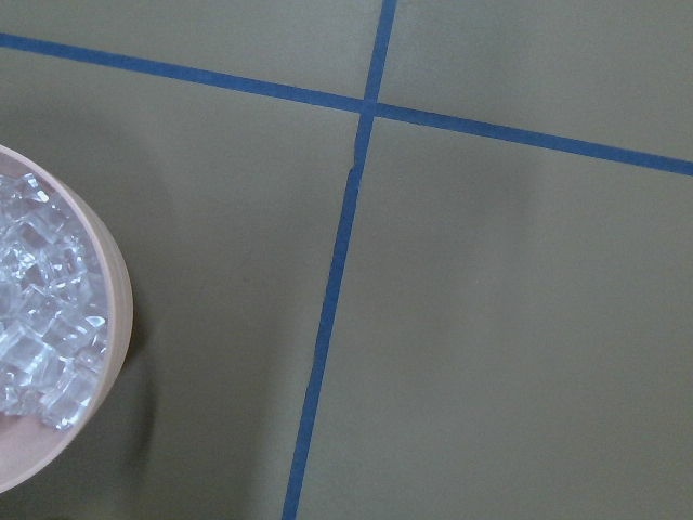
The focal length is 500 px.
[request] Relative to point <33, 472>, how far back does point <523, 179> sit?
1: 46.8 cm
2: 10.0 cm
3: 16.7 cm
4: 28.0 cm
[reply] 2: 10.0 cm
[request] Estimate the camera's range to point <471, 62>.
1: 350.3 cm
2: 36.2 cm
3: 164.3 cm
4: 77.1 cm
[reply] 2: 36.2 cm
[request] What is the direct line distance between point <582, 176> and point <471, 62>?
1: 1.4 cm
2: 5.7 cm
3: 11.4 cm
4: 2.9 cm
[reply] 3: 11.4 cm
[request] From the camera, how far is point <582, 176>?
1: 53.6 cm
2: 36.0 cm
[reply] 2: 36.0 cm
[request] how far apart point <29, 77> and point <33, 472>
1: 6.0 cm
2: 10.0 cm
3: 16.5 cm
4: 27.3 cm
[reply] 4: 27.3 cm
